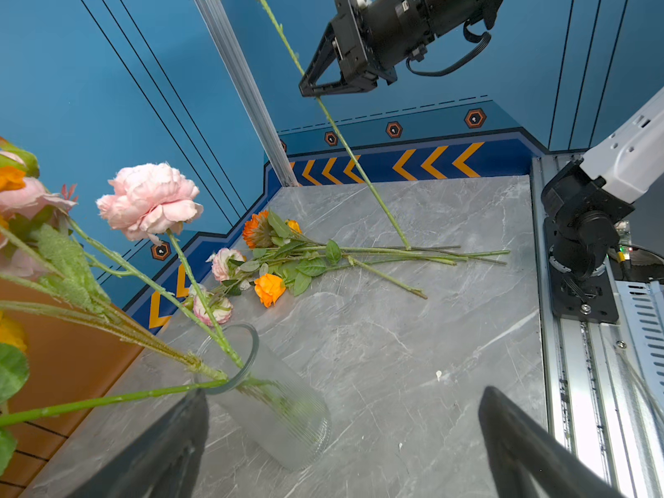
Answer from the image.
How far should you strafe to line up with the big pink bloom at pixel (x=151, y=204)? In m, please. left by 0.164
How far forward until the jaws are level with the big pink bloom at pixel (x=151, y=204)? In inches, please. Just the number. 6.7
